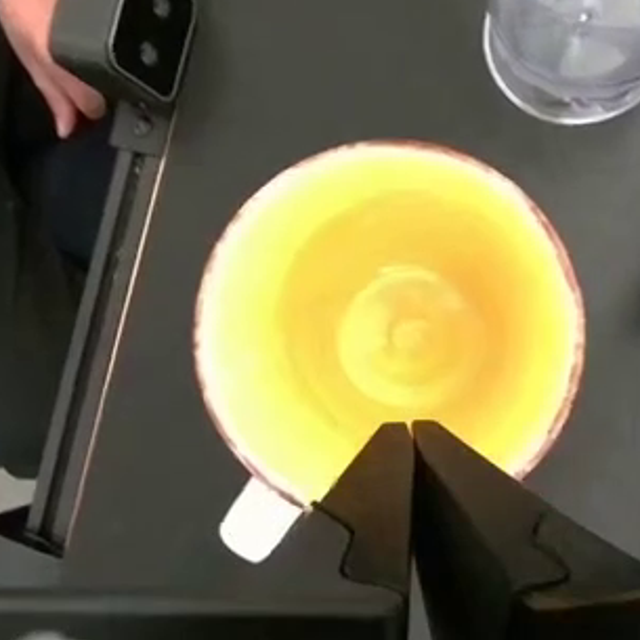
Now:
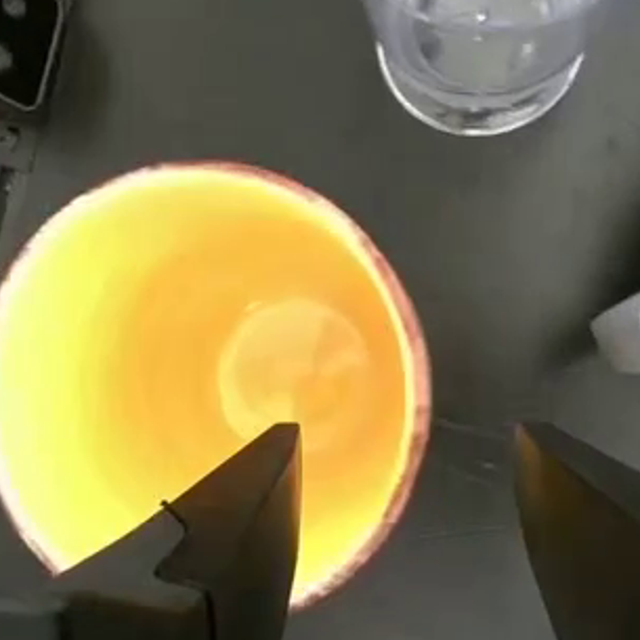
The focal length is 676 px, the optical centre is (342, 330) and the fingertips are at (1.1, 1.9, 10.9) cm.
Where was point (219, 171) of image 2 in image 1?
[410, 148]
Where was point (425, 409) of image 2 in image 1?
[578, 366]
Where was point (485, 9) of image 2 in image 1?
[588, 10]
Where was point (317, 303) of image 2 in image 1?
[441, 266]
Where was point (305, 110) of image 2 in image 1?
[413, 98]
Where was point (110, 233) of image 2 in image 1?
[310, 203]
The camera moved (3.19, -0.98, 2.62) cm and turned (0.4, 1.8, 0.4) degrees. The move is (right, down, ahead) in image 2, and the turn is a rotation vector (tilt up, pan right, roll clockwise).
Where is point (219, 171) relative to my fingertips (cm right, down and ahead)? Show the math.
Match in image 1: (410, 148)
Lens distortion: small
With the camera's turn undone = (410, 148) rotated by (-0.4, -1.8, -0.4) degrees = (387, 153)
Shift in x = 387 − 219 = 168 px
Pixels from centre = 387 − 342 = 45 px
Depth = (focal length × move right − pixels from centre × move ahead) ÷ shift = (676 × 3.19 − 45 × 2.62) ÷ 168 = (2156.44 − 117.9) ÷ 168 = 2038.54 ÷ 168 = 12.1 cm
Right of the camera = (x − centre x) × depth ÷ focal length = (219 − 342) × 12.1 ÷ 676 = -2.2 cm
Down from the camera = (y − centre y) × depth ÷ focal length = (171 − 330) × 12.1 ÷ 676 = -2.8 cm
From the fingertips = (right, down, depth) − fingertips = (-2.2, -2.8, 12.1) − (1.1, 1.9, 10.9) = (-3.3, -4.7, 1.2) cm
Would the fingertips close on that exact spot? no
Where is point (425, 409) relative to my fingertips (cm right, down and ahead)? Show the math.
Match in image 1: (578, 366)
Lens distortion: small
With the camera's turn undone = (578, 366) rotated by (-0.4, -1.8, -0.4) degrees = (555, 369)
Shift in x = 555 − 425 = 130 px
Pixels from centre = 555 − 342 = 213 px
Depth = (focal length × move right − pixels from centre × move ahead) ÷ shift = (676 × 3.19 − 213 × 2.62) ÷ 130 = (2156.44 − 558.06) ÷ 130 = 1598.38 ÷ 130 = 12.3 cm
Right of the camera = (x − centre x) × depth ÷ focal length = (425 − 342) × 12.3 ÷ 676 = 1.5 cm
Down from the camera = (y − centre y) × depth ÷ focal length = (409 − 330) × 12.3 ÷ 676 = 1.4 cm
From the fingertips = (right, down, depth) − fingertips = (1.5, 1.4, 12.3) − (1.1, 1.9, 10.9) = (0.4, -0.5, 1.4) cm
Would the fingertips close on that exact spot? maybe
